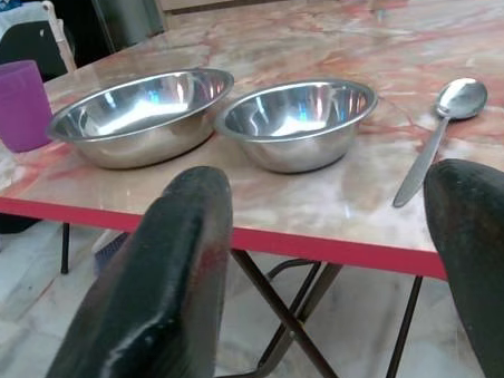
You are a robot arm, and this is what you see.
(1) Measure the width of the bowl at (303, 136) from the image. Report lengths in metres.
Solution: 0.092 metres
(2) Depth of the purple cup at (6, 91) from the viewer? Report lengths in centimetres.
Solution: 44.7 centimetres
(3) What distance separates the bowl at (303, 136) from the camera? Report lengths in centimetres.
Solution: 28.7 centimetres
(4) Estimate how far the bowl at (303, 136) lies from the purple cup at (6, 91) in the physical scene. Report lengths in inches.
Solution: 13.4 inches
